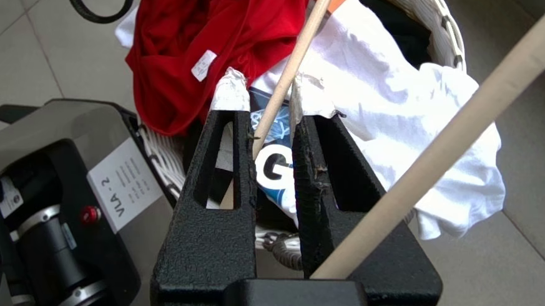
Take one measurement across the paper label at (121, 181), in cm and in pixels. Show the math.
True span: about 9.7 cm
Edge pixels: (107, 156), (139, 214)
Span in pixels = sqrt((139 - 107)^2 + (214 - 156)^2) = 66 px
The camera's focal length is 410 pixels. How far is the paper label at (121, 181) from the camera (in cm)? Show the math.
Distance = focal length * true span / span in pixels = 410 * 9.7 / 66 = 60.3 cm
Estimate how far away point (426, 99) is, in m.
0.35
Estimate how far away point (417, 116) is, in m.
0.35
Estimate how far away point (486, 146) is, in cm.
32.9
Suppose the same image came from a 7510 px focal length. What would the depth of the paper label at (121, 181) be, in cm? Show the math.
Distance = focal length * true span / span in pixels = 7510 * 9.7 / 66 = 1103.7 cm
